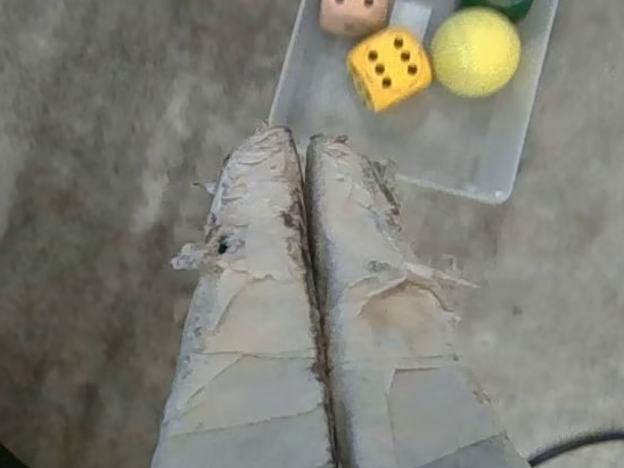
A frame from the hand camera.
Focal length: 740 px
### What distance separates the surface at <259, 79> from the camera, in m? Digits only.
0.607

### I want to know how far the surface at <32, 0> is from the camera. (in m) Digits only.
0.598

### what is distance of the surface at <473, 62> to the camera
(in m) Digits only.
0.548

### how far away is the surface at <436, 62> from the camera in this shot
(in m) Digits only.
0.566

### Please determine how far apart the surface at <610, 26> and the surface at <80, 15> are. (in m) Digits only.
0.442

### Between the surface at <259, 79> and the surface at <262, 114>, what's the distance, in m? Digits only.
0.030

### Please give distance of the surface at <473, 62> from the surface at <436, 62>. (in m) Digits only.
0.030

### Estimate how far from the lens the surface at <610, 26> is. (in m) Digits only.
0.617

